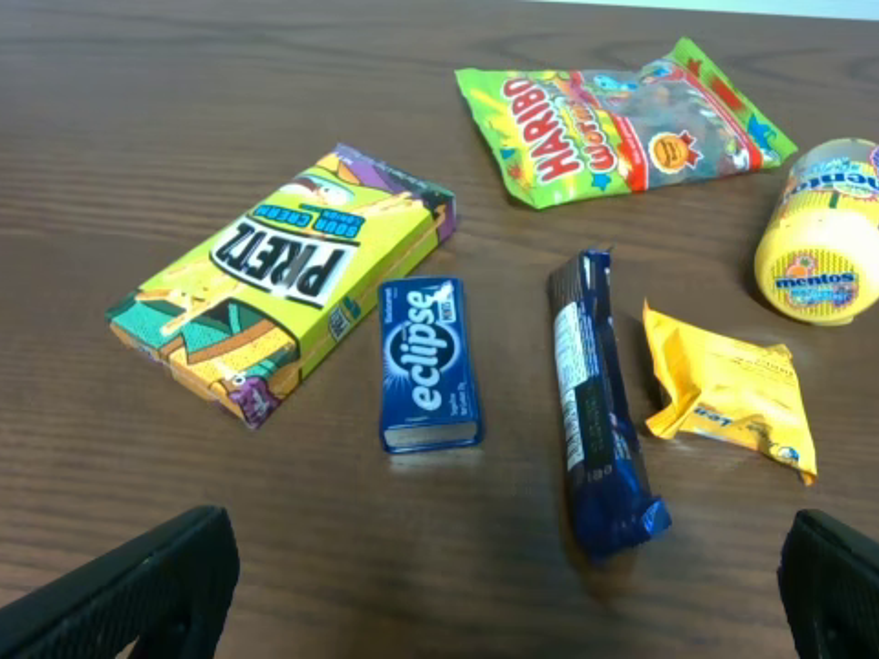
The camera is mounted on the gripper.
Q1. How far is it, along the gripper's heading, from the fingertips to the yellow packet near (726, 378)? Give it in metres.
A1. 0.122 m

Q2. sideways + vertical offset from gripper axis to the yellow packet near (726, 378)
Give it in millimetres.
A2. Right 84 mm, then down 42 mm

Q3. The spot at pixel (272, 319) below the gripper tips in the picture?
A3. No

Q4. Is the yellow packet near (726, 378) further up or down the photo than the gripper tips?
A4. Up

